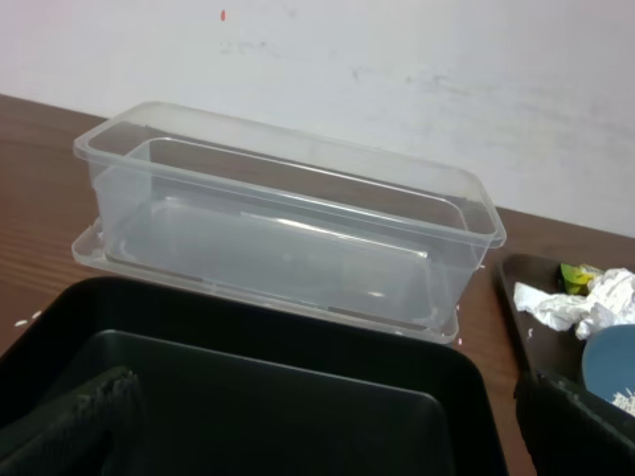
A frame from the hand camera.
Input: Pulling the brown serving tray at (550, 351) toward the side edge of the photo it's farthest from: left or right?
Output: Left.
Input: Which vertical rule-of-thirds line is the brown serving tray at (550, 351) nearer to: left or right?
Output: Right.
